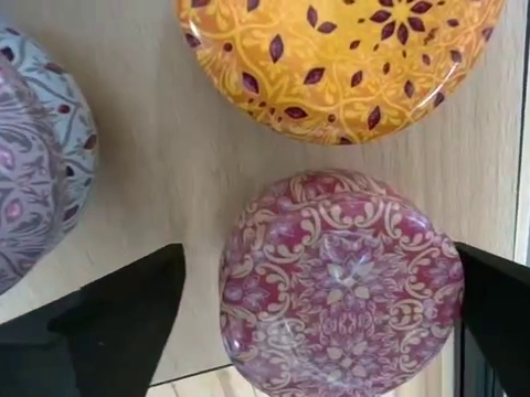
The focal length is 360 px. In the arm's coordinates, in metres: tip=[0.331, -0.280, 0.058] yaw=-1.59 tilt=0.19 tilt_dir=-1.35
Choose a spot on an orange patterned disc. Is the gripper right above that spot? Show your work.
Orange patterned disc: pixel (338, 67)
Where the gripper would land: (320, 258)
Offset right in the image ≈ -0.006 m, after correcting for the viewing angle (in raw pixels, the point is right of the landing spot)
Offset up in the image ≈ 0.054 m
Image right, in the arm's axes = (cos(yaw), sin(yaw)) = (cos(-1.59), sin(-1.59)) = (-0.019, -1.000)
Image up, in the arm's axes = (-sin(yaw), cos(yaw)) = (1.000, -0.019)
Move = offset right · image right + offset up · image up = -0.006 · (-0.019, -1.000) + 0.054 · (1.000, -0.019) = (0.054, 0.005) m
Target = tip + move = (0.331, -0.280) + (0.054, 0.005) = (0.385, -0.275) m
Length of the move = √(0.054² + 0.005²) = 0.054 m
Lined up (within 0.02 m)? 0.054 ≥ 0.02, so no
